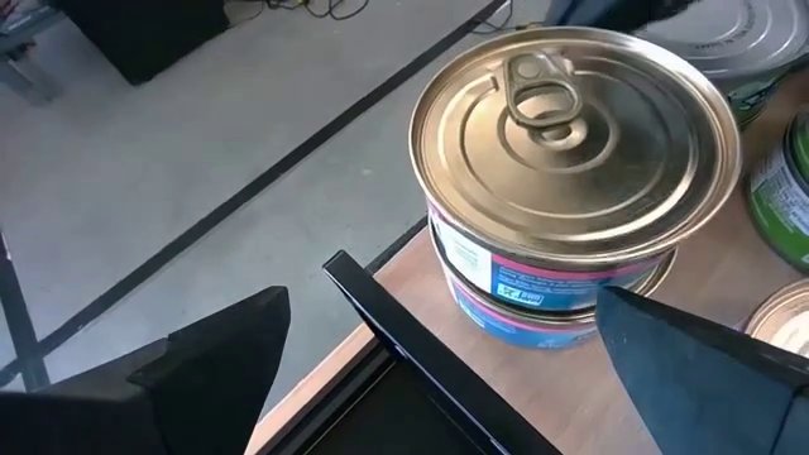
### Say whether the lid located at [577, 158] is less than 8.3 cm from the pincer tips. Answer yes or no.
Yes.

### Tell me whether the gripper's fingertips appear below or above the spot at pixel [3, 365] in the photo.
Above.

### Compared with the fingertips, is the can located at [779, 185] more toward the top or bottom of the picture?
Top.

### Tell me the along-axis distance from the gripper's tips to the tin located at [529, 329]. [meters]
0.027 m.

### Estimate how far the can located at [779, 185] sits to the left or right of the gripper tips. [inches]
Right by 5.4 in.

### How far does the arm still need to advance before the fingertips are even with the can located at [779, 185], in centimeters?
6.1 cm.

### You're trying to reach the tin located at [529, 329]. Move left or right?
Right.

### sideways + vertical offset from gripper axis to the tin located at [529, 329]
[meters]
Right by 0.032 m, down by 0.025 m.

